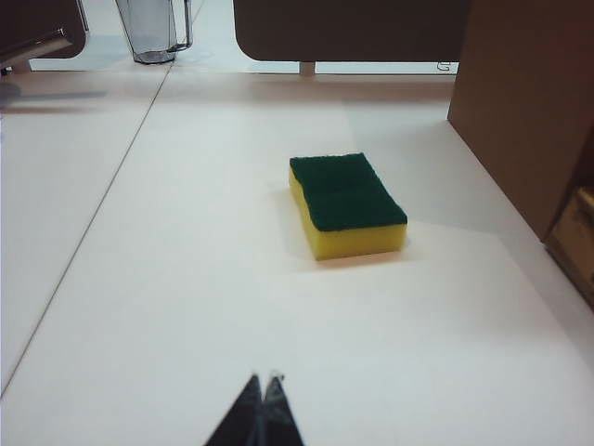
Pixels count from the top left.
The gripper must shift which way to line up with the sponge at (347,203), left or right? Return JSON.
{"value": "right"}
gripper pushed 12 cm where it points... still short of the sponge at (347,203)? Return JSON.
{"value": true}
